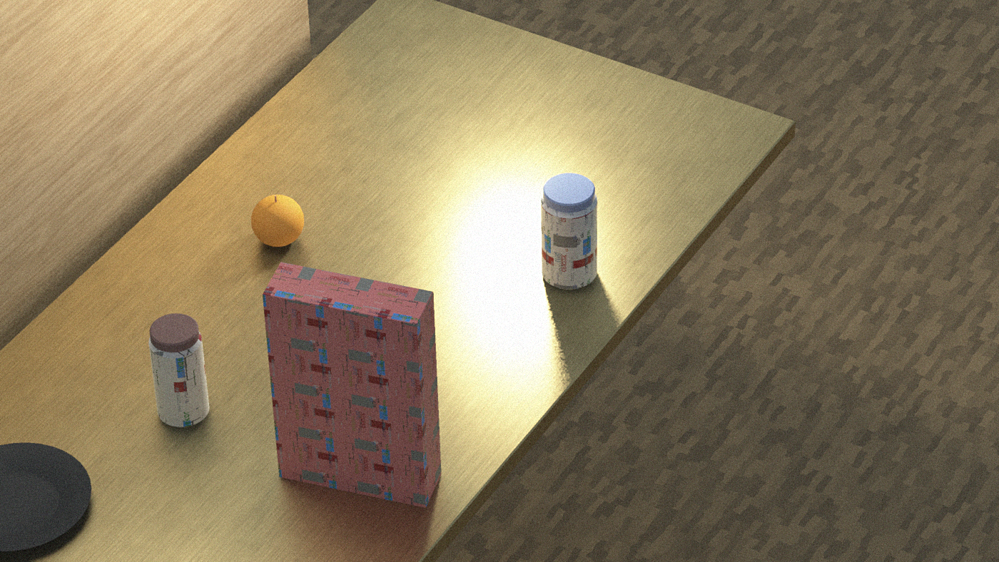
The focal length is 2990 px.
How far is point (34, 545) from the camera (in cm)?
355.4
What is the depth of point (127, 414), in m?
3.750
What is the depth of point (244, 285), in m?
3.935
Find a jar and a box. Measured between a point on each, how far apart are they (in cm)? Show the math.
Jar: pixel (178, 370), depth ~ 366.1 cm
Box: pixel (354, 383), depth ~ 351.4 cm
Gap in the image plane ~ 22.2 cm
Depth gap = 366.1 - 351.4 = 14.7 cm
Total distance = sqrt(gap in the image plane**2 + depth gap**2) = sqrt(22.2**2 + 14.7**2) = 26.6 cm
